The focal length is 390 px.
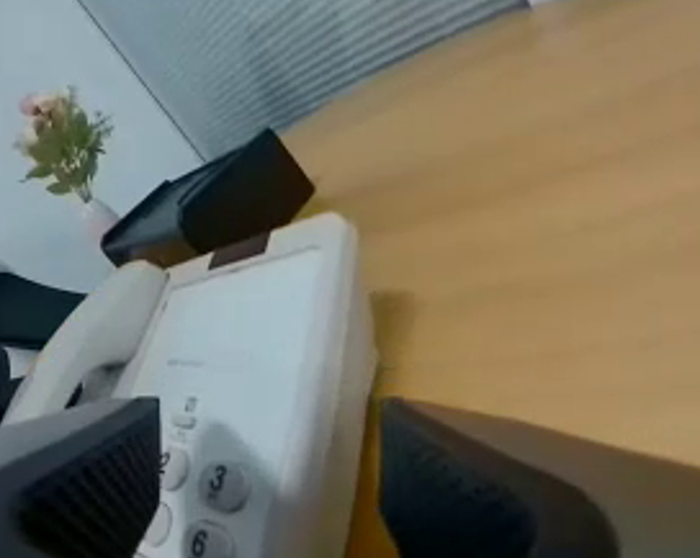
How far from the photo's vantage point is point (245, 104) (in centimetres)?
95.2

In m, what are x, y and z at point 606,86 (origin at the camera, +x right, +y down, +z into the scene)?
(0.189, -0.127, 0.244)

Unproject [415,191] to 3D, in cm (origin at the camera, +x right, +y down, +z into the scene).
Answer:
(4.9, -6.3, 28.5)

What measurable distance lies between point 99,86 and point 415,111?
118.9 cm

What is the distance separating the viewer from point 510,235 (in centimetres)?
20.2

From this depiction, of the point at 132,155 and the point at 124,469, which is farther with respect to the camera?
the point at 132,155

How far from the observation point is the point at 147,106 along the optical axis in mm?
1116

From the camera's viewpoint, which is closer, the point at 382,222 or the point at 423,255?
the point at 423,255

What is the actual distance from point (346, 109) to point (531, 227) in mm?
472

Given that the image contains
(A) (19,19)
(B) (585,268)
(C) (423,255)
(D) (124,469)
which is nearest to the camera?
(D) (124,469)

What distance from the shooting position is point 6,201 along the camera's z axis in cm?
91.7

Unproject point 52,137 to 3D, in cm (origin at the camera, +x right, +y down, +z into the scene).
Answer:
(-41.4, -19.2, 41.8)

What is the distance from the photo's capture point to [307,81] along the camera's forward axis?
807 mm

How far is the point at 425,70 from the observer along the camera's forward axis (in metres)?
0.513

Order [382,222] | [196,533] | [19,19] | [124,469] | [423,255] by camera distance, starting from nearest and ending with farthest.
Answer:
1. [124,469]
2. [196,533]
3. [423,255]
4. [382,222]
5. [19,19]

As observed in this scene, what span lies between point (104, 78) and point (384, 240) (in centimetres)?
130.4

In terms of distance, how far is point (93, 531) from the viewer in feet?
0.212

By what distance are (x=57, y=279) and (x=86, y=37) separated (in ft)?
2.824

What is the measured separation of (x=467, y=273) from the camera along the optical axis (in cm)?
20.0

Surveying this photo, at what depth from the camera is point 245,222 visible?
0.322 m

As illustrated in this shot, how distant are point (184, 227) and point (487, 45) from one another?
1.471 feet

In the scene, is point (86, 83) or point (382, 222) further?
point (86, 83)

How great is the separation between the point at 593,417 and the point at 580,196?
117 mm
